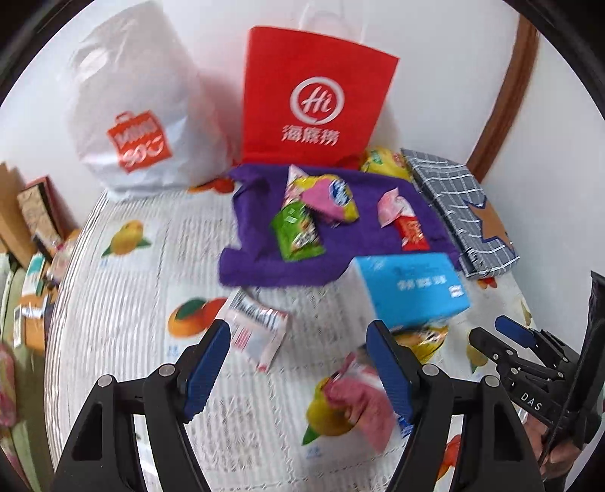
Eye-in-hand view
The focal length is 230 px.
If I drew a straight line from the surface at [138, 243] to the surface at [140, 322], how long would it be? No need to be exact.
5 inches

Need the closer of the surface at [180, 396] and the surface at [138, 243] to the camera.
The surface at [180, 396]

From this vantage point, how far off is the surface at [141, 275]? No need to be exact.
10 inches

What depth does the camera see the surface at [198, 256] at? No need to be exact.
11 inches

